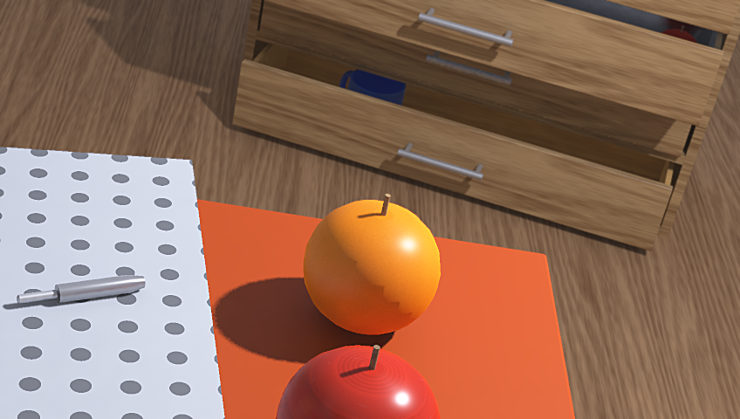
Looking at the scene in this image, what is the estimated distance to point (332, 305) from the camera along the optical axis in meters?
0.638

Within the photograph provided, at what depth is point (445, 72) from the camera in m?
2.164

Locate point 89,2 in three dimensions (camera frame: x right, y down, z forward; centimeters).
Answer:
(-49.6, -36.6, 253.4)

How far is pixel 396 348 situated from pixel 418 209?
4.883ft

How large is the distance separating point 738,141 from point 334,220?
2.012 meters

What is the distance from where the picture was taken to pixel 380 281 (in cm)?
62.8

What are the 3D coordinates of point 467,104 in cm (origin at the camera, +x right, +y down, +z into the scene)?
(16.0, -17.3, 235.8)

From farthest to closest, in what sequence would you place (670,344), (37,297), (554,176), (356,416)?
(554,176) → (670,344) → (37,297) → (356,416)

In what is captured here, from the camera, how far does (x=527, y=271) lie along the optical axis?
2.407 ft

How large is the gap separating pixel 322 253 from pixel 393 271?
0.110 ft

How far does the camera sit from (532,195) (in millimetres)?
2143

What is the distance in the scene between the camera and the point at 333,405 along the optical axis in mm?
534

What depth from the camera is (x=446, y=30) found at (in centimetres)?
196.5

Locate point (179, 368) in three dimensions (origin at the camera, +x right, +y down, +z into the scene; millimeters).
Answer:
(-82, 68, 616)

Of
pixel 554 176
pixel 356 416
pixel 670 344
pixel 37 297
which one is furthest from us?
pixel 554 176

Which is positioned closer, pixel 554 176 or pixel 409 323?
pixel 409 323

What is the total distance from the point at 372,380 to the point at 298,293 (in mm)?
147

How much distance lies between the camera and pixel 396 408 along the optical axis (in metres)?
0.536

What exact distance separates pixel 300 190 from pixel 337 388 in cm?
159.7

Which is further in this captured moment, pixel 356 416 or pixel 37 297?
pixel 37 297

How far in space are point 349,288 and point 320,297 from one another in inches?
0.71

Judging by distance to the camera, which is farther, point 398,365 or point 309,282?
point 309,282

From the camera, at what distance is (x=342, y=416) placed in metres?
0.531
